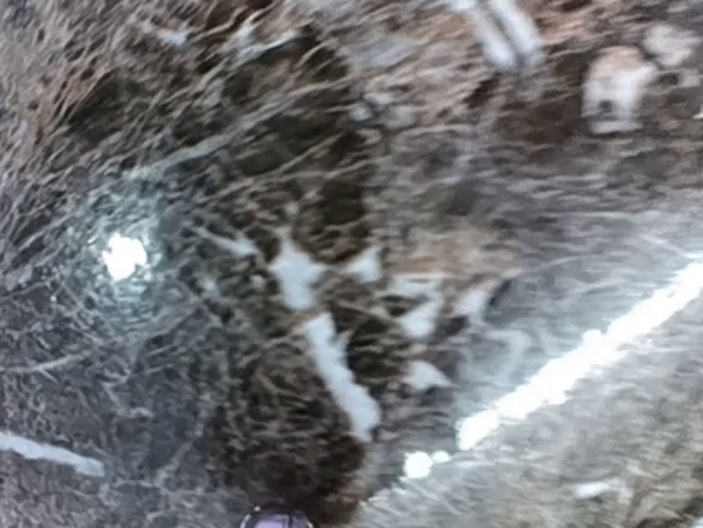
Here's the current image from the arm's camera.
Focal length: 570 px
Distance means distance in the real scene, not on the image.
The segment joining the spot at pixel (564, 343) and the spot at pixel (118, 369) has a length of 83 mm.
The picture puts the spot at pixel (118, 369) at a depth of 98 mm.
As the crow flies, the spot at pixel (204, 396) to the spot at pixel (320, 404) is 21 mm.
